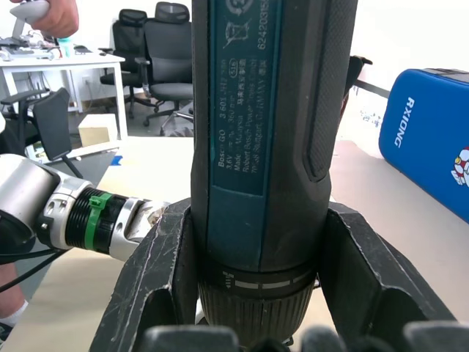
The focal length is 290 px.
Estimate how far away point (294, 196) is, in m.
0.064
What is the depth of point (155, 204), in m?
0.272
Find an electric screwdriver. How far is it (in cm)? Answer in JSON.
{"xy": [269, 87], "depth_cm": 5.7}
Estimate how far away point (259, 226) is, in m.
0.066
